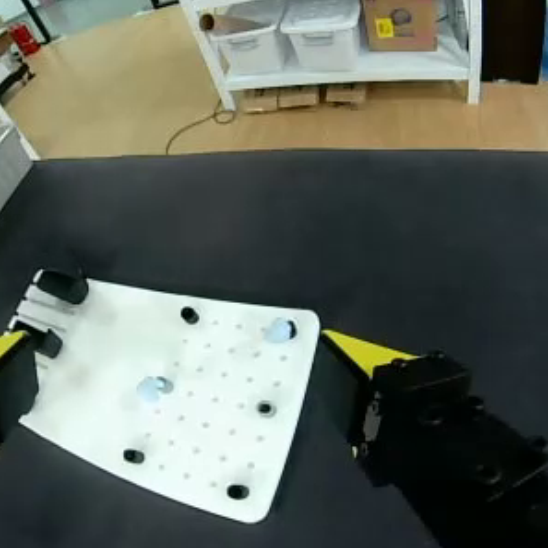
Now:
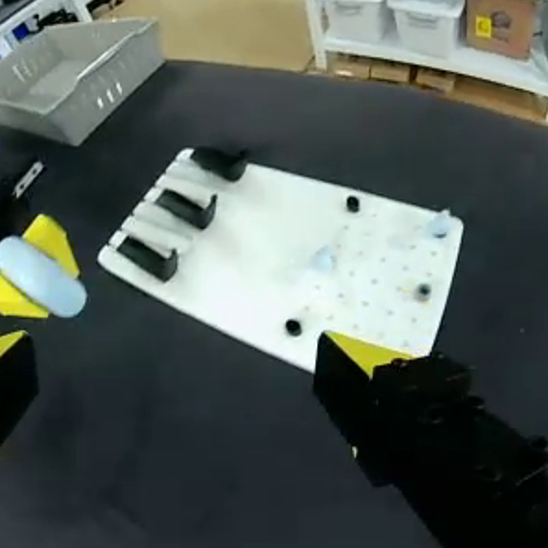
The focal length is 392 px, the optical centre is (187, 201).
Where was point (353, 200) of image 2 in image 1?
[188, 311]
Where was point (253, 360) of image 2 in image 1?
[116, 484]
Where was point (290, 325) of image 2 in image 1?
[128, 455]
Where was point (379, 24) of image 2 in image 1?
[278, 52]
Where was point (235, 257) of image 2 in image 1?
[81, 385]
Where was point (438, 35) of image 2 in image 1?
[337, 50]
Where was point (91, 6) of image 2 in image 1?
[2, 87]
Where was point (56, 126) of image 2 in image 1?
out of view
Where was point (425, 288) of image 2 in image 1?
[267, 405]
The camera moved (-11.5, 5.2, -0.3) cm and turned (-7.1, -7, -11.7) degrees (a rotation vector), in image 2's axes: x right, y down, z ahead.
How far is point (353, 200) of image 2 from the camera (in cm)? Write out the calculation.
Match in image 1: (188, 311)
Lens distortion: too large to triangulate
Depth by eye ≈ 30.7 cm
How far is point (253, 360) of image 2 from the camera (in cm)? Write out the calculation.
Match in image 1: (116, 484)
Lens distortion: too large to triangulate
Depth by eye ≈ 26.5 cm
